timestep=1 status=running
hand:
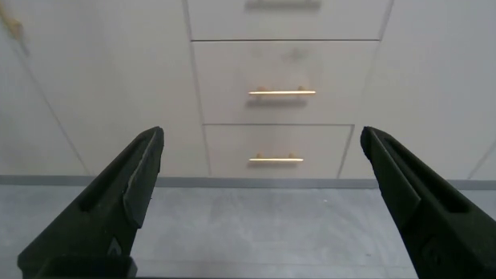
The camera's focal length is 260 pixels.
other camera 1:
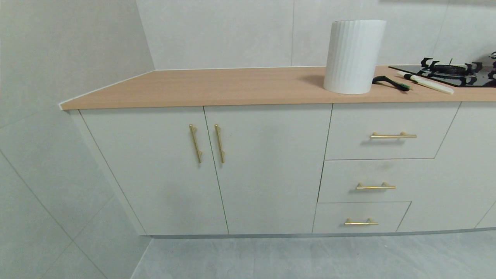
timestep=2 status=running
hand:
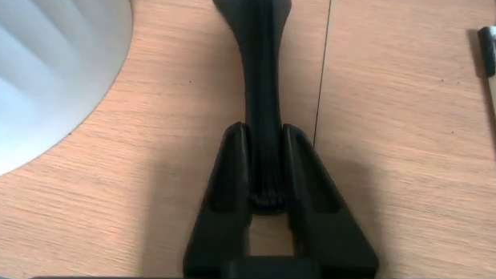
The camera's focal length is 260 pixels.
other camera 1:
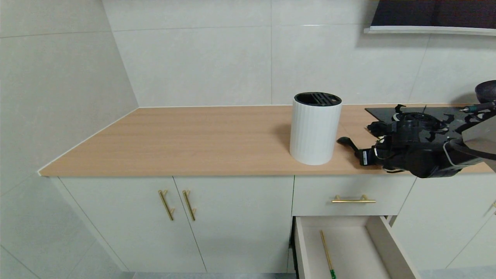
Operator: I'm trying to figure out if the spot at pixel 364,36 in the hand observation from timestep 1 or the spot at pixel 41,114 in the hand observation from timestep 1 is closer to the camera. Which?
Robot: spot at pixel 364,36 in the hand observation from timestep 1
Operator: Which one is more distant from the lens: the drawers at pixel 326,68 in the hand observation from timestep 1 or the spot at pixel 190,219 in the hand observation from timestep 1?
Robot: spot at pixel 190,219 in the hand observation from timestep 1
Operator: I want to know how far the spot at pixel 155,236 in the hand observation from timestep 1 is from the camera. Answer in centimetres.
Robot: 76.7
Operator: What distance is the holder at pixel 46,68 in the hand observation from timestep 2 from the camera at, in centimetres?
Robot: 13.4
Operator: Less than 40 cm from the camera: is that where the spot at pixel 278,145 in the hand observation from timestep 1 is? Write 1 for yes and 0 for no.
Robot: 0
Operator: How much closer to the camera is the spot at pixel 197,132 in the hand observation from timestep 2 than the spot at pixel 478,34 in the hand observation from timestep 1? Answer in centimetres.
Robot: 41.9
